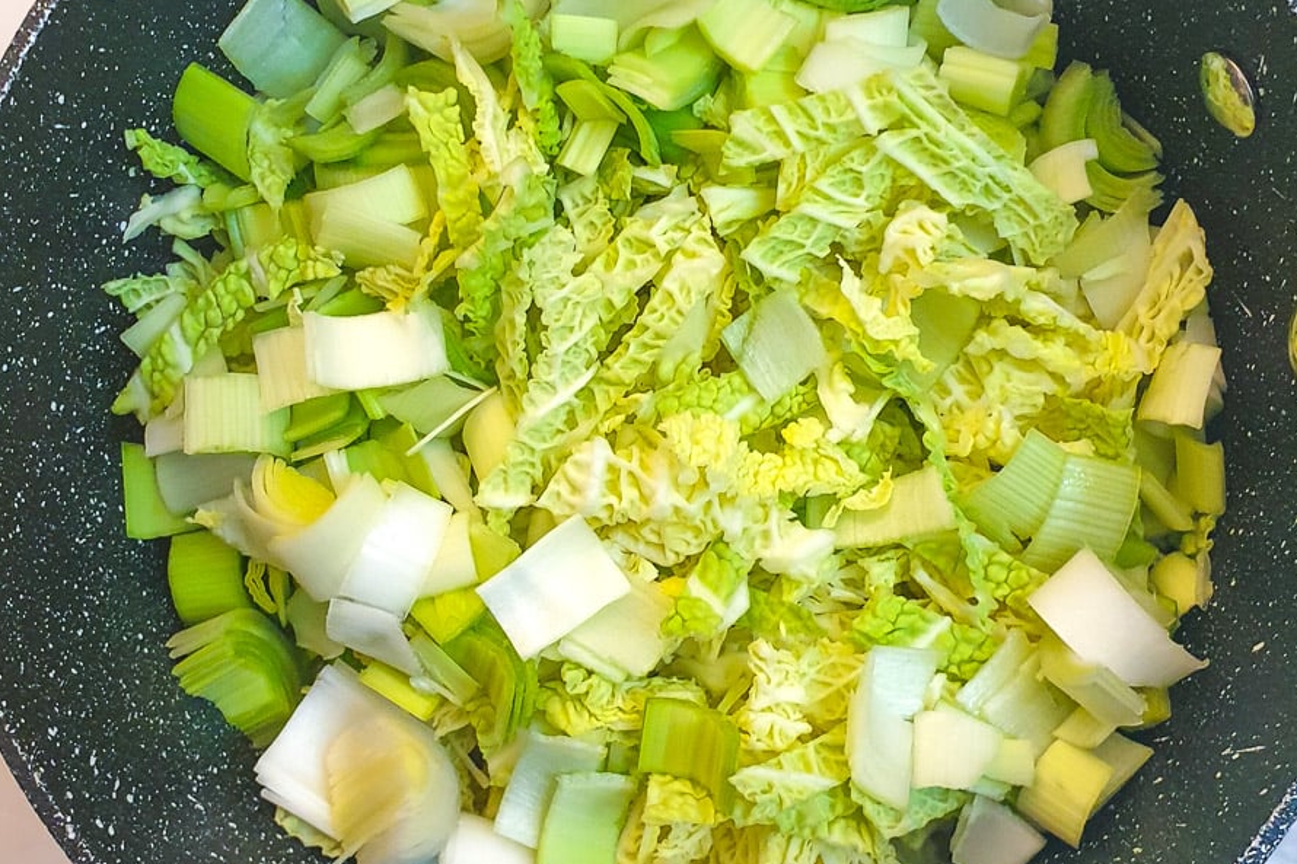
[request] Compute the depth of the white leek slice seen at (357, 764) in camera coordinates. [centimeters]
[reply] 44.8 centimeters.
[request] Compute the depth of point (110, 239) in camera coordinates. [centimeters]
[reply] 45.5 centimeters.
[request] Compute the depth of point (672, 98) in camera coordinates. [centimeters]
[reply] 44.3 centimeters.
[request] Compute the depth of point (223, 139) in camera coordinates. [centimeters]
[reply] 45.4 centimeters.
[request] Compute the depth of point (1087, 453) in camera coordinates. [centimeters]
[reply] 44.5 centimeters.
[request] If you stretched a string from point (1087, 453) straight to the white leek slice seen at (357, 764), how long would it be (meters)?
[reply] About 0.157 meters.
